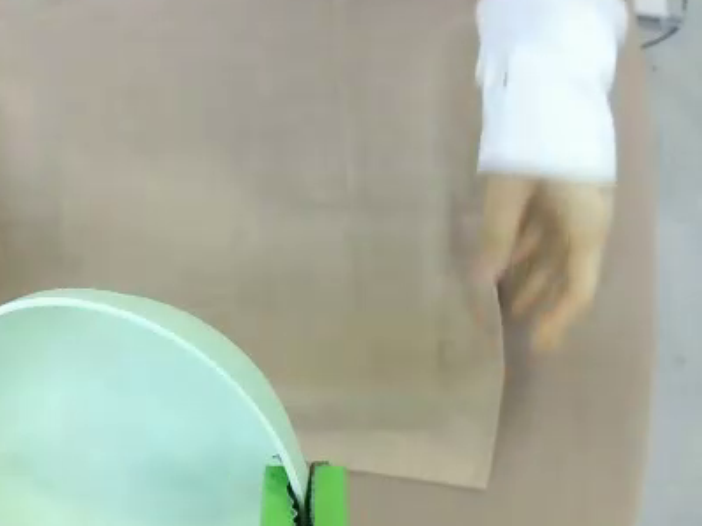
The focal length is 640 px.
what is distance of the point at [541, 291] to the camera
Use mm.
Estimated at 403 mm.

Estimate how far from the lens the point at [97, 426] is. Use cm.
Close to 16.6 cm.

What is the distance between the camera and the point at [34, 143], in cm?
Roughly 43.7 cm from the viewpoint.

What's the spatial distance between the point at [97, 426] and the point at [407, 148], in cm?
~31.1 cm

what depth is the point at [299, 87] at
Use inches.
Depth: 17.0 in.

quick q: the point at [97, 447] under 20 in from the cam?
Yep.

